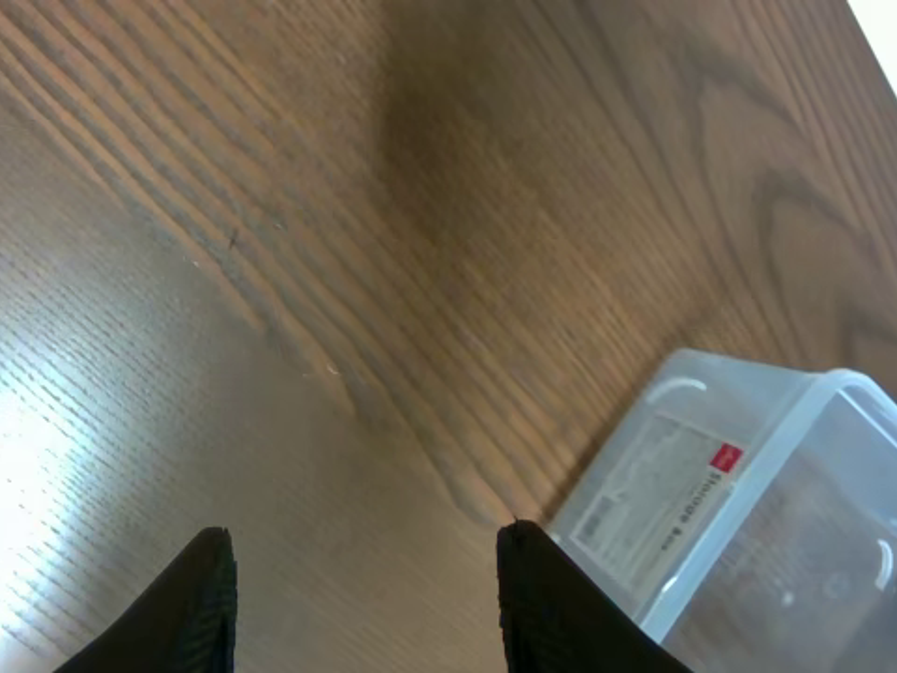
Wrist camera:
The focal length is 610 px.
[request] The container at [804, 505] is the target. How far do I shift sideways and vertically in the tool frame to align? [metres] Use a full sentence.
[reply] The in-plane displacement from the gripper axis to the container at [804, 505] amounts to 0.269 metres right and 0.202 metres down.
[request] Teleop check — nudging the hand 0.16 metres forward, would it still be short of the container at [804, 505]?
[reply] Yes
